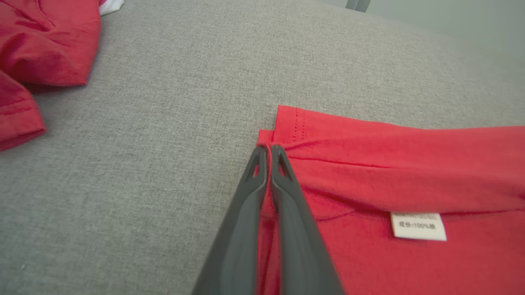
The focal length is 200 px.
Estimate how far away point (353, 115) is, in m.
0.16
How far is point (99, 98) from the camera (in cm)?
13.6
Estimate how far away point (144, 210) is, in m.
0.10
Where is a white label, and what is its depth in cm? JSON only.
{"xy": [418, 226], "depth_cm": 10.6}
